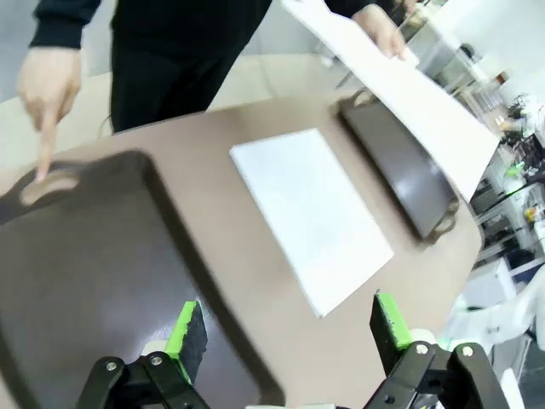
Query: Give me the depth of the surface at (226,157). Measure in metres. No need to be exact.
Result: 0.48 metres.
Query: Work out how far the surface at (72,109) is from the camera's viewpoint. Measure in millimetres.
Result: 1316 millimetres.
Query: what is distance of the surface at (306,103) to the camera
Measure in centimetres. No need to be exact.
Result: 64 centimetres.
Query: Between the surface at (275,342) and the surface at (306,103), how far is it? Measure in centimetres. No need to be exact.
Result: 48 centimetres.
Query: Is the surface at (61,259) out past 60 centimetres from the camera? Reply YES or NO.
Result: NO.
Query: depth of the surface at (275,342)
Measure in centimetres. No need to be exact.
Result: 39 centimetres.
